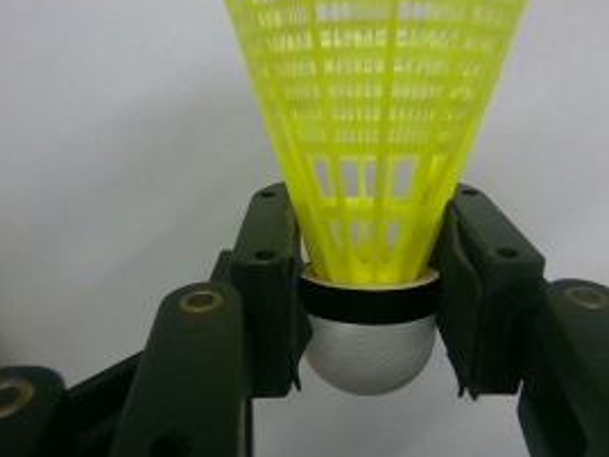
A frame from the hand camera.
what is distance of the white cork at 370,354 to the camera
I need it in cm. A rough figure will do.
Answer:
8 cm.
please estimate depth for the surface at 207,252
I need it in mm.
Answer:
156 mm.
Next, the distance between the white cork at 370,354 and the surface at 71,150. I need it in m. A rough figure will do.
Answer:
0.13 m.
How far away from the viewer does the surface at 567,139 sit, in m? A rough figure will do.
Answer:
0.16 m.
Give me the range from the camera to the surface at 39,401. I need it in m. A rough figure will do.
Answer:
0.05 m.
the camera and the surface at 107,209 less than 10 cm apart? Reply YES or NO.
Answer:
NO.
